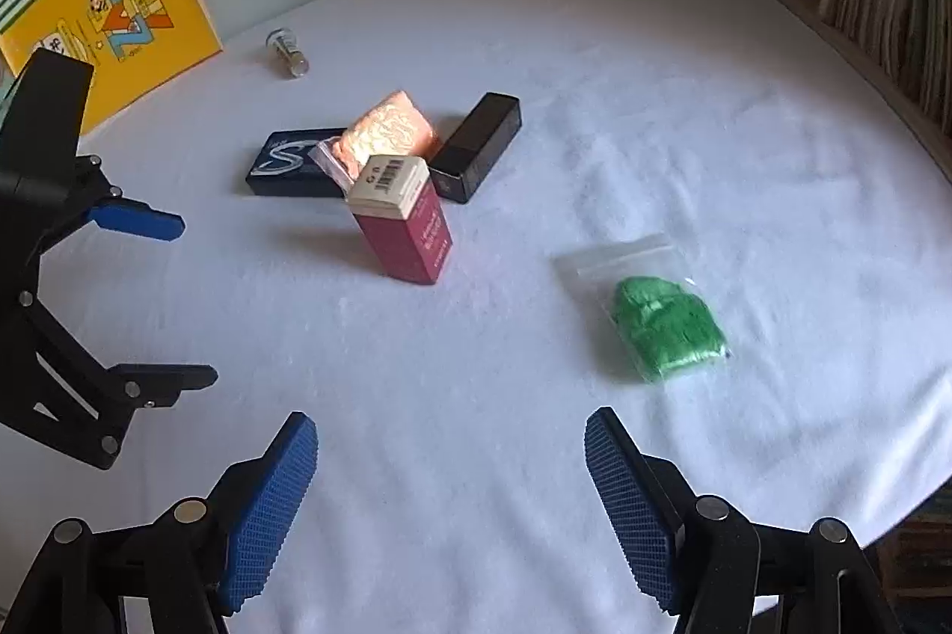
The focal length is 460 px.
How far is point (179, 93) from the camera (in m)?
0.441
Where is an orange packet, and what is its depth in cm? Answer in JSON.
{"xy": [387, 131], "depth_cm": 26.5}
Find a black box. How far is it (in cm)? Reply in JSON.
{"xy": [476, 146], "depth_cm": 25.3}
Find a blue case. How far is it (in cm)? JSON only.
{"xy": [288, 173], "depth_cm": 28.5}
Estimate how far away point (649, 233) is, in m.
0.232
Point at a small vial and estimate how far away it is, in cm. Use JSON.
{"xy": [288, 52], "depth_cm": 37.7}
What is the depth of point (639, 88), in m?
0.288
